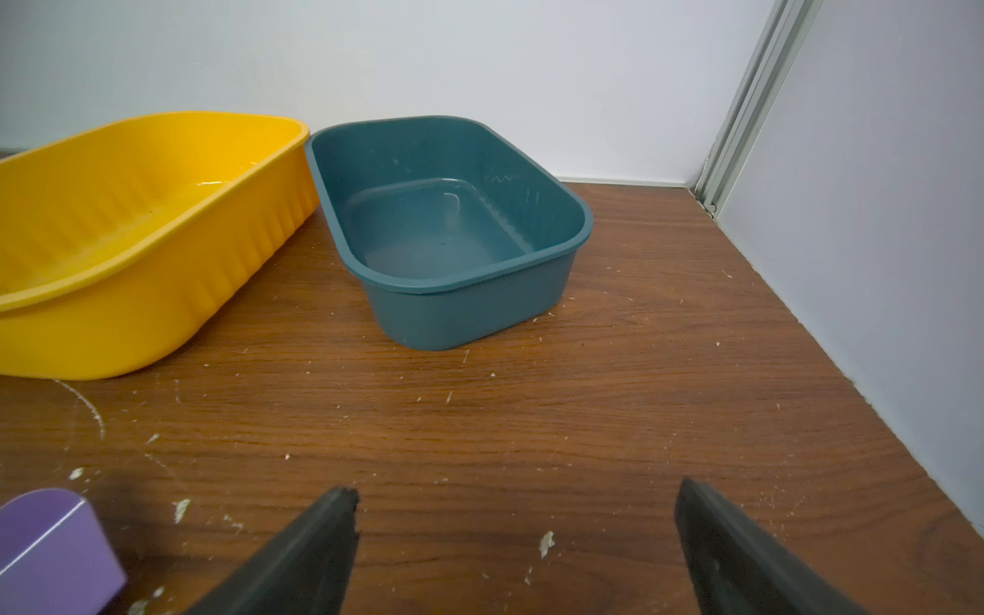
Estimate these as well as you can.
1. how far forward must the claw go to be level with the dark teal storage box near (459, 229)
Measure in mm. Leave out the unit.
267
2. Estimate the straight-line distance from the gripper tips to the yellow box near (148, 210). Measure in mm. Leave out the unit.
411
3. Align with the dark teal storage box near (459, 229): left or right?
left
